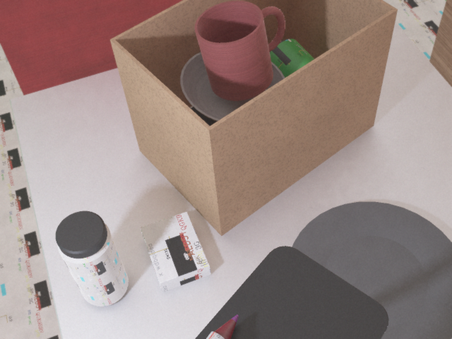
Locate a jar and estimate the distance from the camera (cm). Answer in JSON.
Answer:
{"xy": [92, 258], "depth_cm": 68.7}

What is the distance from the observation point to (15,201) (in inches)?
70.48

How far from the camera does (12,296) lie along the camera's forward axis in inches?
63.13

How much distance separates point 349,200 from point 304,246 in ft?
0.350

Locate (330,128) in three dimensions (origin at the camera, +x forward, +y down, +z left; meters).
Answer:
(0.849, -0.056, -0.146)

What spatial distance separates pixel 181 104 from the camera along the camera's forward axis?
0.686 metres

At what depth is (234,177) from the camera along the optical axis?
0.759m

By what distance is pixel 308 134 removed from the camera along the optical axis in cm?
81.6

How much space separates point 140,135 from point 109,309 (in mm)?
252

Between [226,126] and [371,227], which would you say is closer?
[226,126]

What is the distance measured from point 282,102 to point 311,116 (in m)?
0.083

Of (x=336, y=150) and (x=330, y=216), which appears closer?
(x=330, y=216)

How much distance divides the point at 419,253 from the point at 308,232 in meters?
0.145

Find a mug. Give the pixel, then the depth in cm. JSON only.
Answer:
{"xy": [241, 57], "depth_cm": 74.0}

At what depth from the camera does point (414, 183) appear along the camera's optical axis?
0.870 metres

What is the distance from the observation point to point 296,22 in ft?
3.098

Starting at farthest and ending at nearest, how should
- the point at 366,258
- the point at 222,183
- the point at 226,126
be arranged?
1. the point at 366,258
2. the point at 222,183
3. the point at 226,126

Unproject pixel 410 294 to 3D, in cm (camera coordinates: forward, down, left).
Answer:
(76.4, 15.6, -23.1)

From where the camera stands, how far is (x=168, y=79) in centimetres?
86.9
